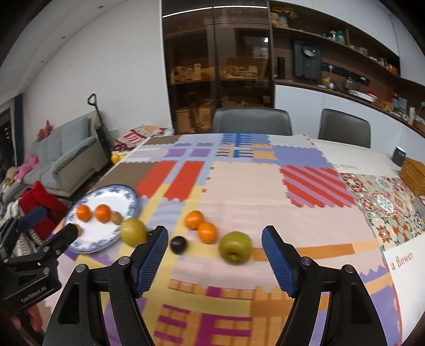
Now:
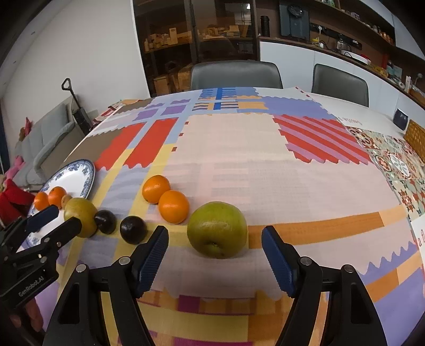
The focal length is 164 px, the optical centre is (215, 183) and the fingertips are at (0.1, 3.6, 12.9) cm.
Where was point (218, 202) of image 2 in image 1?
[237, 231]
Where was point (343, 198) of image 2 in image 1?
[322, 233]
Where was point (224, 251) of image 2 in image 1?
[239, 259]
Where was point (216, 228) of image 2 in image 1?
[236, 245]
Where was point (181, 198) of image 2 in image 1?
[213, 227]
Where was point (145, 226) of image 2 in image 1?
[188, 243]
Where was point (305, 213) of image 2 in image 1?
[292, 242]
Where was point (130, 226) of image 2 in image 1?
[180, 242]
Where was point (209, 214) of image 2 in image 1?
[231, 237]
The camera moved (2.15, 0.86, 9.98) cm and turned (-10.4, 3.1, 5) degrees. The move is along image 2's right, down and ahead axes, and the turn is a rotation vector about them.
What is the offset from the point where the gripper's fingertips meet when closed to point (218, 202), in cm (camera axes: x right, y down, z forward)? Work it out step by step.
Match in image 1: (237, 231)
Lens distortion: too large to triangulate
Estimated depth: about 12.8 cm
Right of the camera = (x - centre x) * depth / focal length = (218 - 215) * 12.8 / 164 = 0.2 cm
Down from the camera = (y - centre y) * depth / focal length = (202 - 183) * 12.8 / 164 = 1.5 cm
From the fingertips = (right, down, depth) - fingertips = (0.2, 1.5, 12.8) - (0.1, 3.6, 12.9) = (0.1, -2.1, -0.1) cm
Between the fingers? no
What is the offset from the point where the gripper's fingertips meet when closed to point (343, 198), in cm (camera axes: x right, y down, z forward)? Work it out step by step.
Match in image 1: (322, 233)
Lens distortion: large, but it has little effect on this depth
Without the rotation = (322, 233) rotated by (10.4, -3.1, -5) degrees = (309, 192)
Shift in x = 309 - 343 = -34 px
Pixels from centre = 309 - 215 = 94 px
Depth = (focal length * move right - pixels from centre * move ahead) / shift = (164 * 2.15 - 94 * 9.98) / (-34) = (352.6 - 938.12) / (-34) = -585.52 / (-34) = 17.2 cm
Right of the camera: about 17.4 cm
Down from the camera: about 2.1 cm
From the fingertips = (right, down, depth) - fingertips = (17.4, 2.1, 17.2) - (0.1, 3.6, 12.9) = (17.3, -1.5, 4.3) cm
Between the fingers? no
